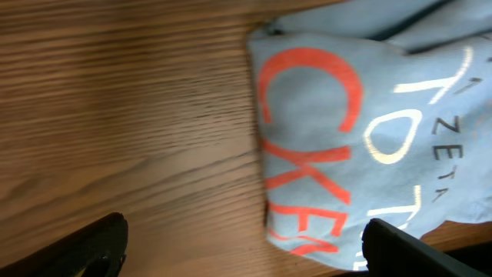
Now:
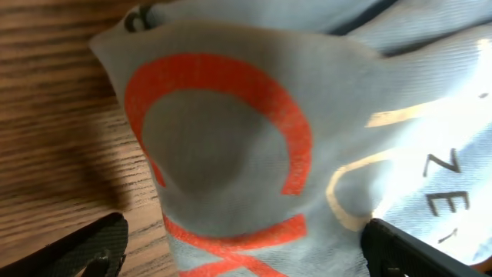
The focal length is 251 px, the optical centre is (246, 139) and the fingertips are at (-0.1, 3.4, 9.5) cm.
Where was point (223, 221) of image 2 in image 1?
[301, 143]
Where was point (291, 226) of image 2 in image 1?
[341, 152]
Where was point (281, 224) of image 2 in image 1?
[336, 149]
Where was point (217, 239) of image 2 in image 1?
[296, 153]
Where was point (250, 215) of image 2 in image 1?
[318, 141]
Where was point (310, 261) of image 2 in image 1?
[350, 175]
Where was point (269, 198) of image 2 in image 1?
[331, 132]
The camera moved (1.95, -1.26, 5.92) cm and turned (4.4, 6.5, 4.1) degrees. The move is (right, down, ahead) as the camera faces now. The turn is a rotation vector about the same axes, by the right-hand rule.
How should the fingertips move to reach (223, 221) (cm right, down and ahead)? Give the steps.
Match in image 1: (301, 143)
Lens distortion: small
With the camera's turn undone = (301, 143) rotated by (-4.4, -6.5, -4.1) degrees = (273, 159)
Parallax in y = 159 − 221 = -62 px
Pixels from centre = 159 − 139 = 20 px
Depth = (focal length × move down − pixels from centre × move ahead) ÷ parallax = (251 × (-1.26) − 20 × 5.92) ÷ (-62) = (-316.26 − 118.4) ÷ (-62) = -434.66 ÷ (-62) = 7.0 cm
Right of the camera = (x − centre x) × depth ÷ focal length = (223 − 246) × 7.0 ÷ 251 = -0.6 cm
Down from the camera = (y − centre y) × depth ÷ focal length = (221 − 139) × 7.0 ÷ 251 = 2.3 cm
From the fingertips = (right, down, depth) − fingertips = (-0.6, 2.3, 7.0) − (-0.1, 3.4, 9.5) = (-0.5, -1.1, -2.5) cm
Is that point where the fingertips would close? no
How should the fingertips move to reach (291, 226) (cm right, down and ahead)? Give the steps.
Match in image 1: (341, 152)
Lens distortion: small
With the camera's turn undone = (341, 152) rotated by (-4.4, -6.5, -4.1) degrees = (311, 165)
Parallax in y = 165 − 226 = -61 px
Pixels from centre = 165 − 139 = 26 px
Depth = (focal length × move down − pixels from centre × move ahead) ÷ parallax = (251 × (-1.26) − 26 × 5.92) ÷ (-61) = (-316.26 − 153.92) ÷ (-61) = -470.18 ÷ (-61) = 7.7 cm
Right of the camera = (x − centre x) × depth ÷ focal length = (291 − 246) × 7.7 ÷ 251 = 1.4 cm
Down from the camera = (y − centre y) × depth ÷ focal length = (226 − 139) × 7.7 ÷ 251 = 2.7 cm
From the fingertips = (right, down, depth) − fingertips = (1.4, 2.7, 7.7) − (-0.1, 3.4, 9.5) = (1.5, -0.7, -1.8) cm
Is that point where the fingertips would close? maybe
